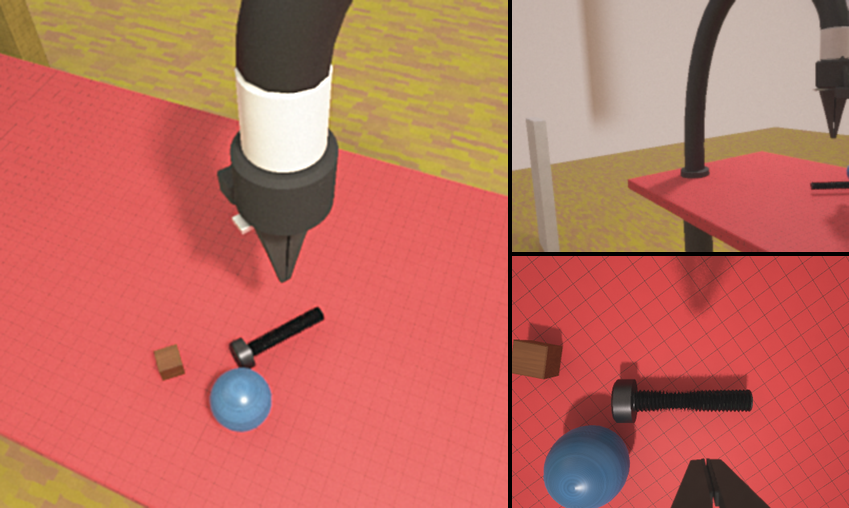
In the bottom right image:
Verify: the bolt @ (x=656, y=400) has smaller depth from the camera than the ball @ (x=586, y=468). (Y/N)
N
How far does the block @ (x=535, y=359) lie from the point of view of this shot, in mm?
199
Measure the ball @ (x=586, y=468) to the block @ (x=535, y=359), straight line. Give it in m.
0.10
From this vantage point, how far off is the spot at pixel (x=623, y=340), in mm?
226
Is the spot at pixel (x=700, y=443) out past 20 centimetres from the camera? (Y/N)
Y
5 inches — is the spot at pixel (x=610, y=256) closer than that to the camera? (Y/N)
N
